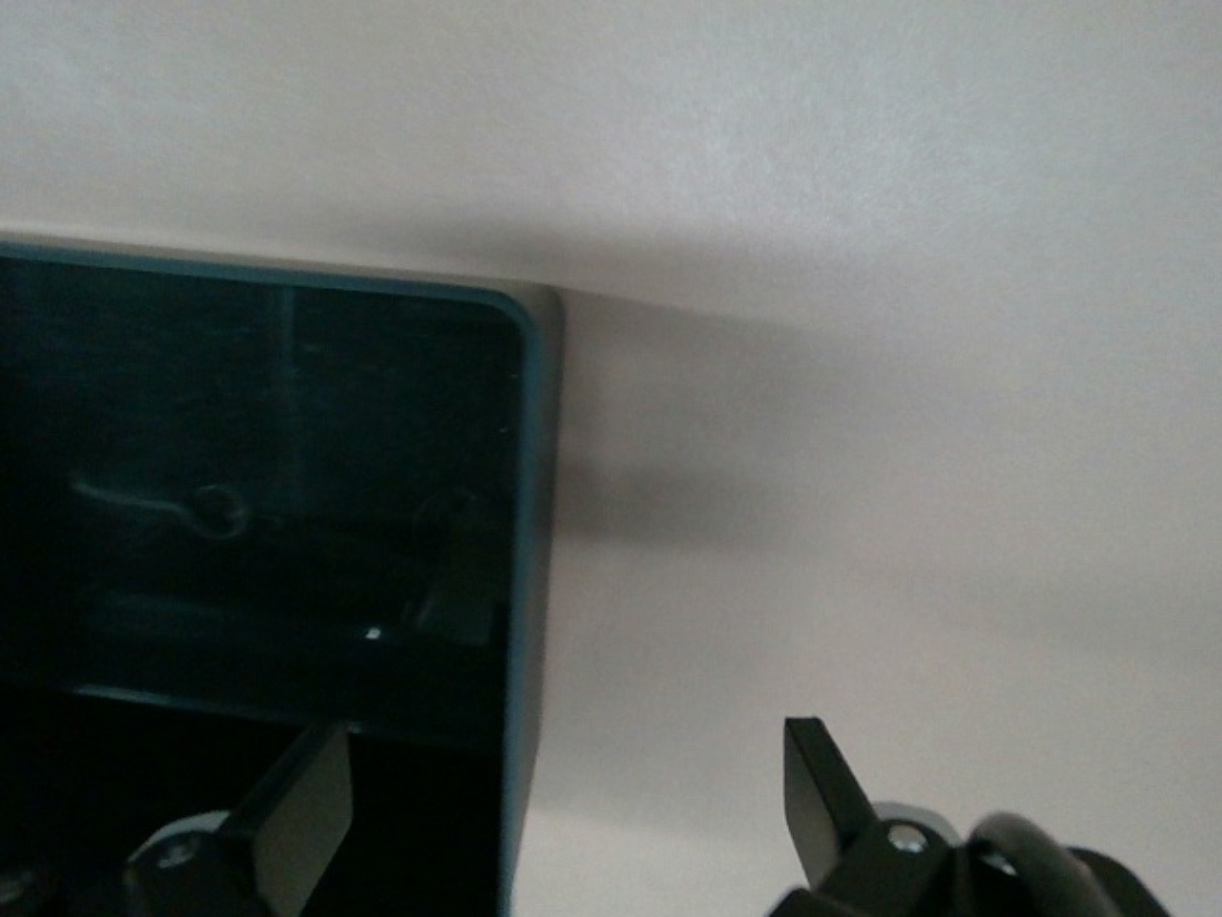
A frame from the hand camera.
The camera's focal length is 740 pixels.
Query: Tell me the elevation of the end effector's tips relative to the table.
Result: Approx. 16.0cm.
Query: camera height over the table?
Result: Approx. 29.4cm.
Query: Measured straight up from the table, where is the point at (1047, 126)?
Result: Approx. 0.0cm.
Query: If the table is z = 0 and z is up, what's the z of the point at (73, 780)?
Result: Approx. 5.4cm.
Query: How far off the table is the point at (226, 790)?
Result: Approx. 4.5cm.
